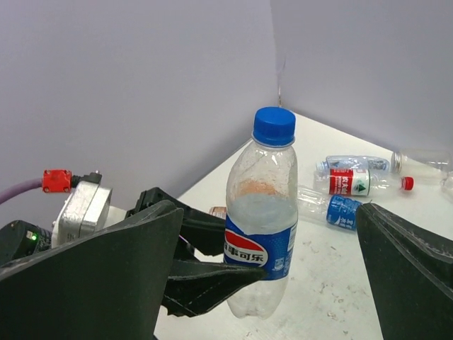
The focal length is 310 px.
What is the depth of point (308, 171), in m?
0.822
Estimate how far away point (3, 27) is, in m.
0.430
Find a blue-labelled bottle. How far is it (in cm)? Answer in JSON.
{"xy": [261, 219], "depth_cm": 24.8}
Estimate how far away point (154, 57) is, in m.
0.624
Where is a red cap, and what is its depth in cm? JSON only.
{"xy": [407, 182], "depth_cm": 70.9}
